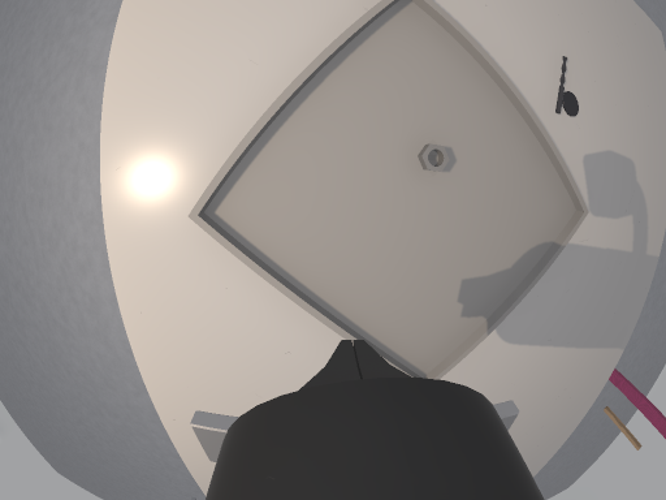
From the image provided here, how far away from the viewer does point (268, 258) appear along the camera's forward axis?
17.9 cm

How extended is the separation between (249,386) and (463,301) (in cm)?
19.0

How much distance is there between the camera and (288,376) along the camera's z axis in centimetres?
21.3

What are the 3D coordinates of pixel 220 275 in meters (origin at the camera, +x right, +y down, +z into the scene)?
(-0.079, 0.018, 0.185)

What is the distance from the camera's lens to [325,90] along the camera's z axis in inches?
5.86

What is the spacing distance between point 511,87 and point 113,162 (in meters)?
0.28

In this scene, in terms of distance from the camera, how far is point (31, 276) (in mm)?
898

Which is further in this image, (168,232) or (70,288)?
(70,288)

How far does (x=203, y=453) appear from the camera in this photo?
0.25m

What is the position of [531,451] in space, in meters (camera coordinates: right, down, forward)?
(0.331, 0.335, 0.298)

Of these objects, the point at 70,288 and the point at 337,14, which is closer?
the point at 337,14

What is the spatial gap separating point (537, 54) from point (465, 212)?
0.15 metres

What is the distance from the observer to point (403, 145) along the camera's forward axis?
16.0 cm

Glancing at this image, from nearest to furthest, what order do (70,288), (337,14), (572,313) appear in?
(337,14)
(572,313)
(70,288)

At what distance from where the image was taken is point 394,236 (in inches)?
6.98

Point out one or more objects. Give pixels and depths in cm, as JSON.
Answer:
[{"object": "tray", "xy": [373, 198], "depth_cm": 17.0}, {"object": "coin", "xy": [570, 103], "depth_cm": 14.9}, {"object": "nut", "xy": [440, 154], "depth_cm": 15.8}]

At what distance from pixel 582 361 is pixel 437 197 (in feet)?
1.03

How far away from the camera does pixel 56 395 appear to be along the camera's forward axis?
3.888 feet
